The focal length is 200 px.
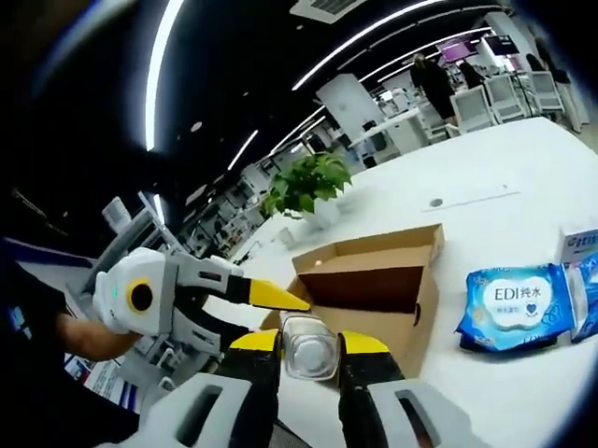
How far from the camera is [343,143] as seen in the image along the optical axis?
200.29 inches

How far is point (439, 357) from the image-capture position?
0.614 ft

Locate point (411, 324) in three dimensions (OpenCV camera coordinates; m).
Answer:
(0.161, 0.133, 0.259)

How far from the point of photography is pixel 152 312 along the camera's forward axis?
119 millimetres

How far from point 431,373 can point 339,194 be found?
0.993m

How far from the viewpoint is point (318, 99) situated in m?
4.895

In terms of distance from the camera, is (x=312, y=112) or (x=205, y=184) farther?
(x=205, y=184)

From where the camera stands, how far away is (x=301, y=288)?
0.438 metres

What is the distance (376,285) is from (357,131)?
5646 mm

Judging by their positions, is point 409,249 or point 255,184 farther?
point 255,184

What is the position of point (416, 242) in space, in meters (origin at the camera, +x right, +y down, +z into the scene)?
(0.227, 0.006, 0.374)

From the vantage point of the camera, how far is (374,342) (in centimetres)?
9.0

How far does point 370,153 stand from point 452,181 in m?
4.293

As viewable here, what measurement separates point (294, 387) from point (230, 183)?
652.1cm

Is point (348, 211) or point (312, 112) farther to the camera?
point (312, 112)

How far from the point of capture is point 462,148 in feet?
1.833

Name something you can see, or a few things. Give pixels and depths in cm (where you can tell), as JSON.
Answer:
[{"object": "small white carton", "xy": [584, 245]}, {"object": "potted plant", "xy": [304, 182], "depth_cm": 69.0}, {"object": "clear cap", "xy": [309, 353]}, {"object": "white table", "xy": [486, 187]}, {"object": "open cardboard shoe box", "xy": [378, 280], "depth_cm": 29.8}]

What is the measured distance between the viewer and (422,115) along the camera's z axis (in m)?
2.122
